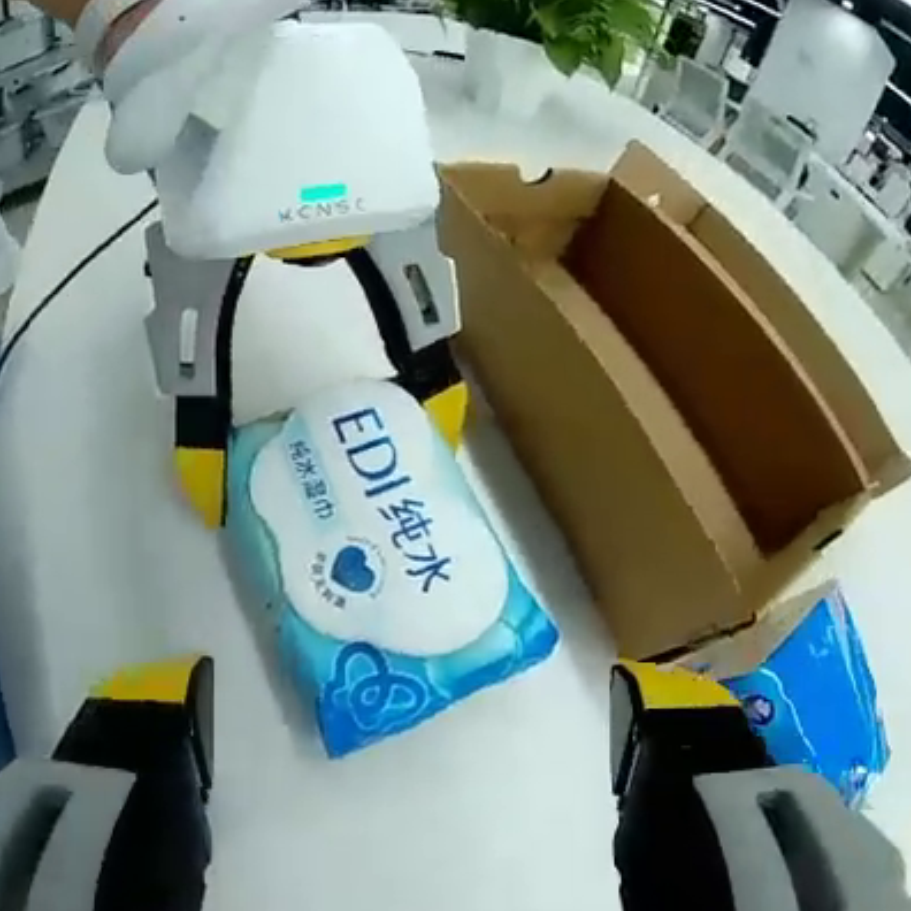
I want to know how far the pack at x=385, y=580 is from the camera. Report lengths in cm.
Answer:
Depth: 15.1 cm.
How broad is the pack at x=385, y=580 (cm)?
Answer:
I'd estimate 8.2 cm.
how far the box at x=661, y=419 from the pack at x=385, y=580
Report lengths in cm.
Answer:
It comes to 23.6 cm.
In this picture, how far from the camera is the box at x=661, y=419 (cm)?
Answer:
29.0 cm, roughly.
